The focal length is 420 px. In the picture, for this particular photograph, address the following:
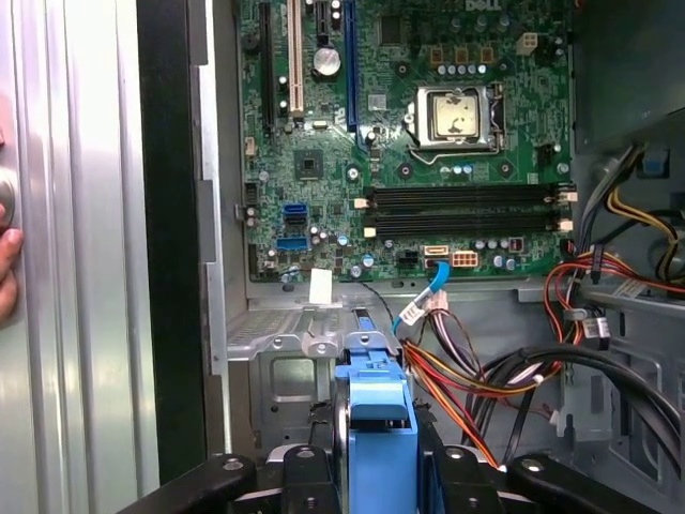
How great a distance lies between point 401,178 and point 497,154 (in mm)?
75

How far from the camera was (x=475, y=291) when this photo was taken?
0.334 m

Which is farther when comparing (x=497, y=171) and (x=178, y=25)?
(x=497, y=171)

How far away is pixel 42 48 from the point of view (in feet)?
1.079

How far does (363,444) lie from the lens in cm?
12.3

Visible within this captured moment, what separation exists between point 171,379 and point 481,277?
243 mm

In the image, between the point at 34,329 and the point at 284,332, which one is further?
the point at 34,329

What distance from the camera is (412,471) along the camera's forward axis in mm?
122

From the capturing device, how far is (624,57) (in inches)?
10.70

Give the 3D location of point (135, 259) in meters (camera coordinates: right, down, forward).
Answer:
(-0.165, -0.002, 0.336)

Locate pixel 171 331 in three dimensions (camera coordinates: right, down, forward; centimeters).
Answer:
(-6.5, 2.7, 16.2)

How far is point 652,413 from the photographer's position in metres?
0.223

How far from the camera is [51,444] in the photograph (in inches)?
13.33

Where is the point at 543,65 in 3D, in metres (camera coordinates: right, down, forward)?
(0.153, -0.149, 0.319)

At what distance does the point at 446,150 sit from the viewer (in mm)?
320

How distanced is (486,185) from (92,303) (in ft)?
1.054

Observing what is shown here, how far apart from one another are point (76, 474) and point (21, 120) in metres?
0.287

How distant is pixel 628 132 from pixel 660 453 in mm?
195

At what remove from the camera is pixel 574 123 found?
329mm

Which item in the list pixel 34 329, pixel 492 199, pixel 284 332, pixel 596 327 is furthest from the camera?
pixel 34 329

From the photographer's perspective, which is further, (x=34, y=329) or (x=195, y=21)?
(x=34, y=329)

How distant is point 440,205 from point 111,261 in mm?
261

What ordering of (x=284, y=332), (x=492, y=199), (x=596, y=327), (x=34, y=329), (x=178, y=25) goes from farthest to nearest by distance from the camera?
(x=34, y=329), (x=492, y=199), (x=596, y=327), (x=284, y=332), (x=178, y=25)
